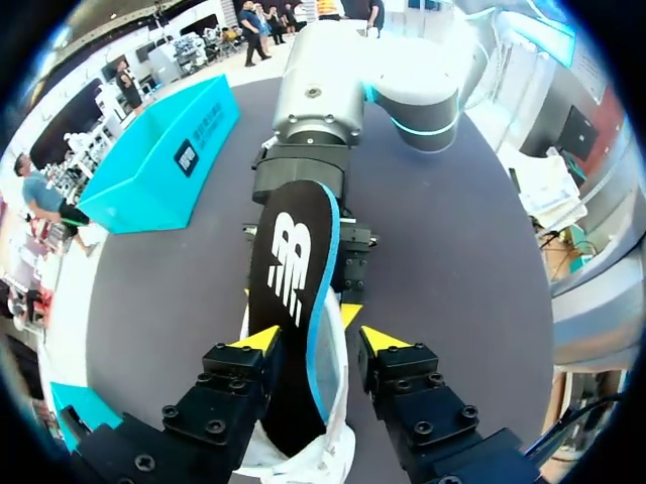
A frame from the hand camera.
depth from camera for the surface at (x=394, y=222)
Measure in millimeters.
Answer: roughly 288 millimeters
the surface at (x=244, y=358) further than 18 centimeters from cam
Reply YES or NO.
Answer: NO
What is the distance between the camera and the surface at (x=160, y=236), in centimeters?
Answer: roughly 31.7 centimeters
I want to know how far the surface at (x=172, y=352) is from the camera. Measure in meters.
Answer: roughly 0.227 meters
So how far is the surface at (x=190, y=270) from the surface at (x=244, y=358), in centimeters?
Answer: roughly 26.5 centimeters
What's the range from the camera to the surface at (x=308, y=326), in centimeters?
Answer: roughly 10.7 centimeters
